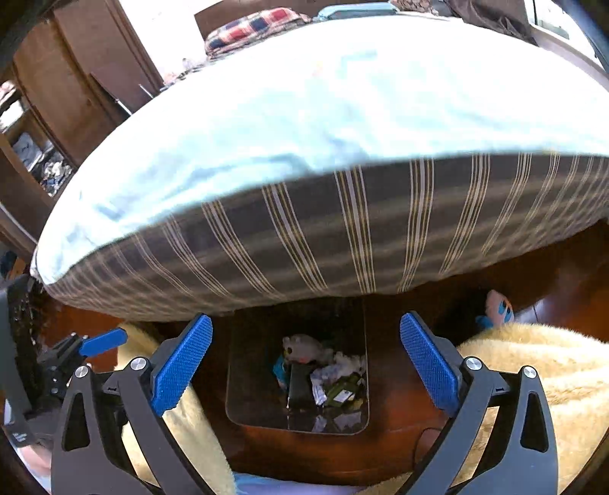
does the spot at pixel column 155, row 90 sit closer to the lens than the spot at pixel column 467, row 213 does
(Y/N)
N
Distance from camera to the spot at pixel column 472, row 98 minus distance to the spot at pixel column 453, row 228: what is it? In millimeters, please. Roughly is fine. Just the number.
-55
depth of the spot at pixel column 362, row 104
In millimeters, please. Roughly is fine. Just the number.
101
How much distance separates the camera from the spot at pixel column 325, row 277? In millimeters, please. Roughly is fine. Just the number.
184
